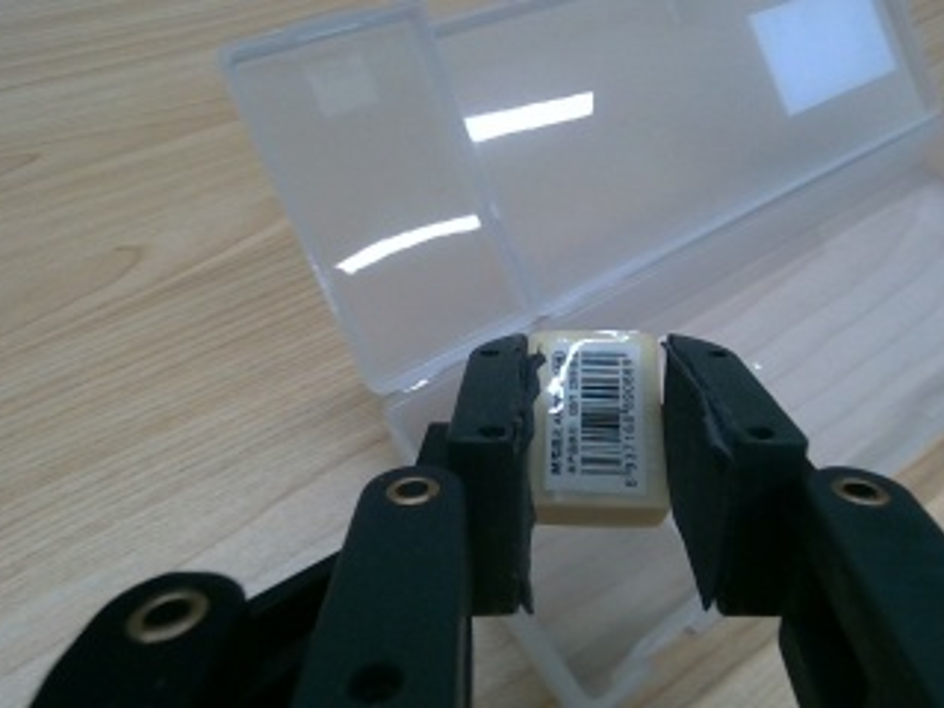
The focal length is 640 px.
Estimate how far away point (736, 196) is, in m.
0.179
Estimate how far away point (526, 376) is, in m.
0.098
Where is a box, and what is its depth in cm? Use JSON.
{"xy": [674, 166], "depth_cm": 16.9}
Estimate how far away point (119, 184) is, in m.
0.203
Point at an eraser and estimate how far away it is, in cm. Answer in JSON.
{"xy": [597, 446], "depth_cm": 9.7}
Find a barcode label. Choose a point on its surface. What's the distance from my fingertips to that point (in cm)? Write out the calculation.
Where the fingertips would meet: at (588, 396), depth ≈ 11.4 cm
Barcode label: at (591, 387), depth ≈ 10.6 cm
Forward = object depth - fingertip depth = 10.6 - 11.4 = -0.8 cm
Right of the fingertips ≈ 0.0 cm
Down from the fingertips ≈ -0.2 cm
Total distance = sqrt(forward^2 + right^2 + down^2) = sqrt((-0.8)^2 + 0.0^2 + (-0.2)^2) = 0.8 cm
